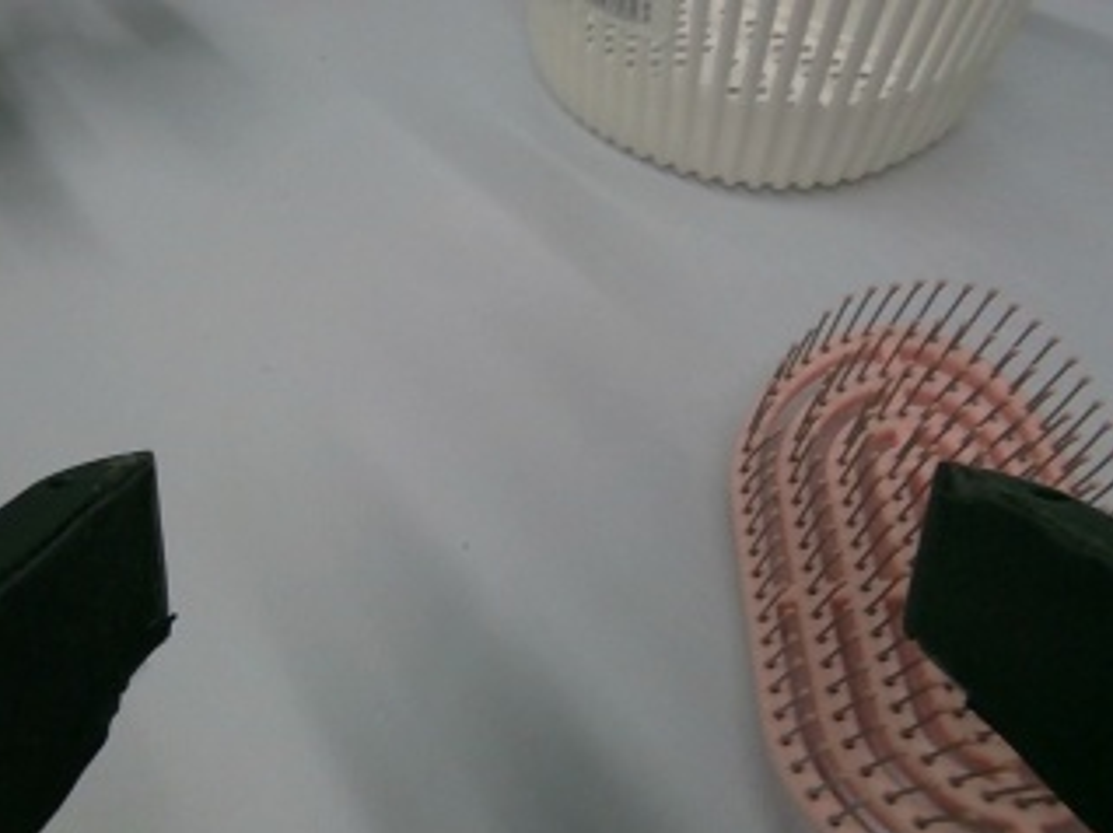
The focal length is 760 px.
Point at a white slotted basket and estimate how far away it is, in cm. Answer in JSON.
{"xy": [782, 96], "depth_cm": 19.8}
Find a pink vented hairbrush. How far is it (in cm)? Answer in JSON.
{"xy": [925, 379], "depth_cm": 16.8}
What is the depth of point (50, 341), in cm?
23.1
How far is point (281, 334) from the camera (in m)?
0.22
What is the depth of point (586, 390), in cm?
19.6
